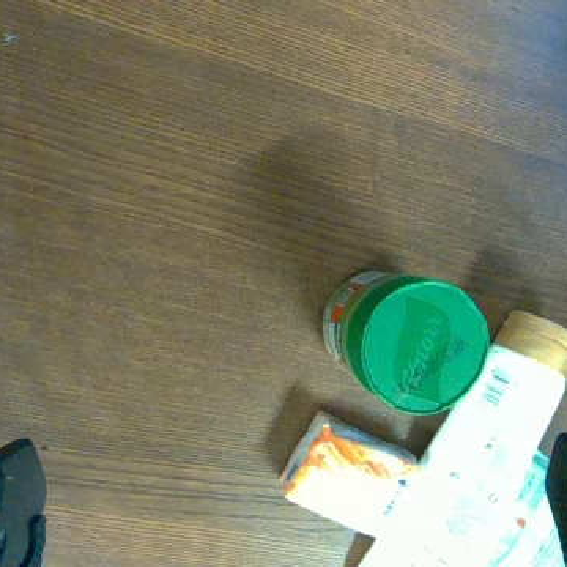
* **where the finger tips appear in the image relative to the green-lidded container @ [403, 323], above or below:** Below.
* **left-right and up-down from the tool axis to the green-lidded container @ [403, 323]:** Right 0.050 m / down 0.051 m.
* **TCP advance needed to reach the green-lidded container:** 0.139 m.
